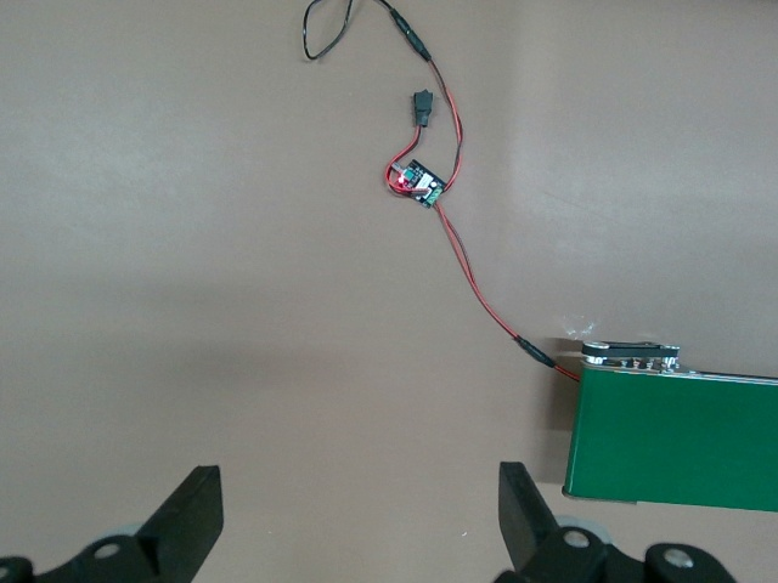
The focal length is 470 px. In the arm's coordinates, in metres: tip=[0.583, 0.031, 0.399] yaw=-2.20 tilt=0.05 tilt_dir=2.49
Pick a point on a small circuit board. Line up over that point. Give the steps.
Small circuit board: at (415, 176)
Where the gripper would land: (384, 300)
Offset right in the image ≈ 0.037 m
Offset up in the image ≈ 0.144 m
Image right, in the arm's axes = (cos(yaw), sin(yaw)) = (cos(-2.20), sin(-2.20)) = (-0.589, -0.808)
Image up, in the arm's axes = (-sin(yaw), cos(yaw)) = (0.808, -0.589)
Move = offset right × image right + offset up × image up = 0.037 × (-0.589, -0.808) + 0.144 × (0.808, -0.589) = (0.095, -0.115) m
Target = tip + move = (0.583, 0.031) + (0.095, -0.115) = (0.678, -0.084) m
Distance to move = √(0.095² + (-0.115)²) = 0.149 m
Lined up already (within 0.02 m)? 0.149 ≥ 0.02, so no
